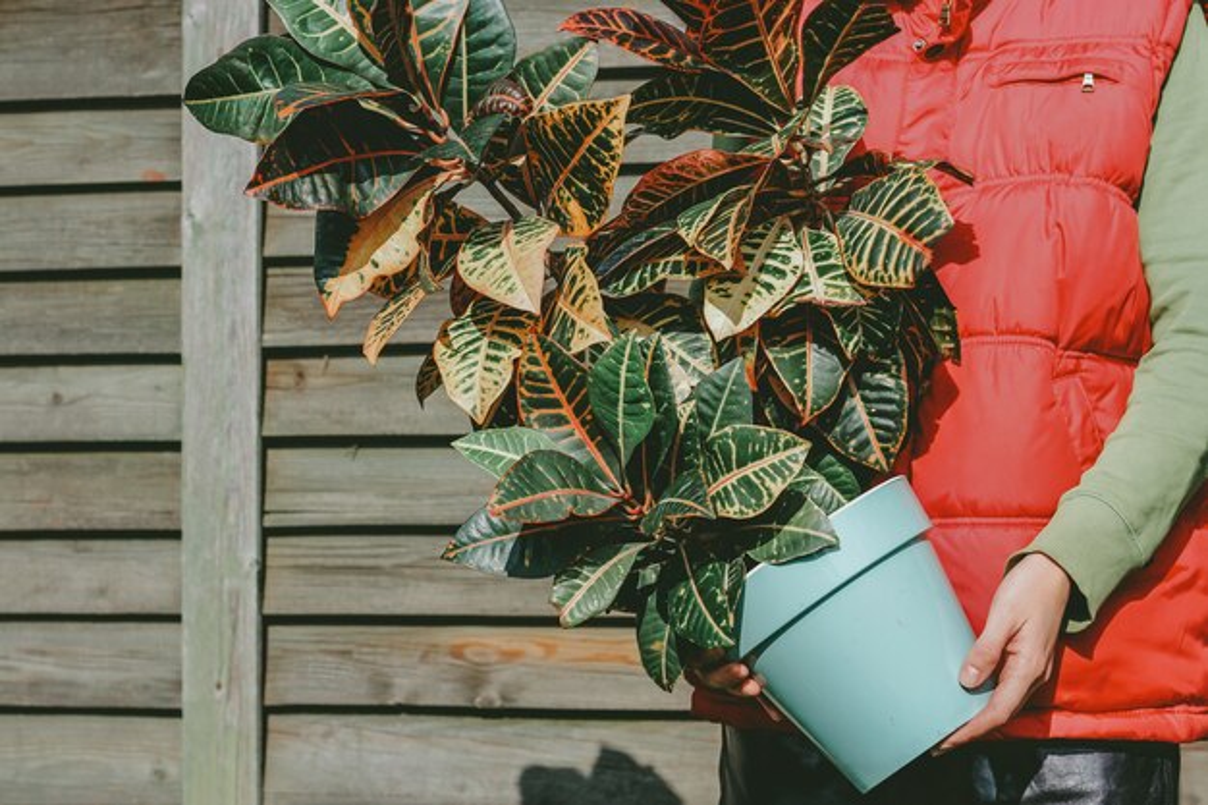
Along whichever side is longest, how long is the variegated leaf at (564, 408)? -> It comes to about 0.15m.
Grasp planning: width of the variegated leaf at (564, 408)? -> Looks like 0.06m.
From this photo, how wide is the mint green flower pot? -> My estimate is 0.19m.
